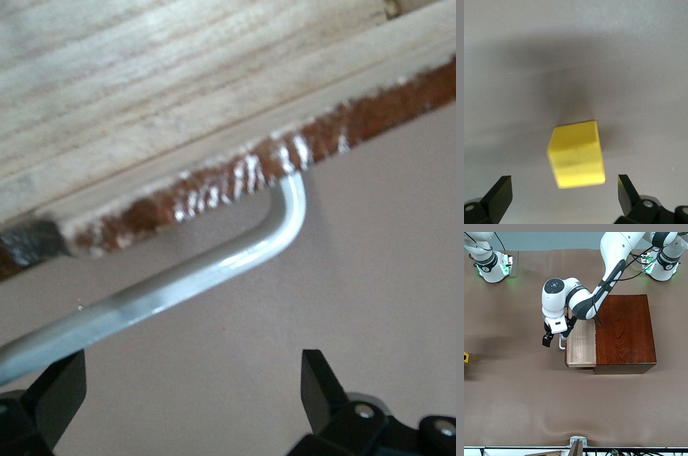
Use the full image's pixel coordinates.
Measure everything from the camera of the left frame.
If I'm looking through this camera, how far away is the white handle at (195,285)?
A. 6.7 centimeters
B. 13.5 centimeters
B
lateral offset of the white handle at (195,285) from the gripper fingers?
Right: 0.3 centimeters.
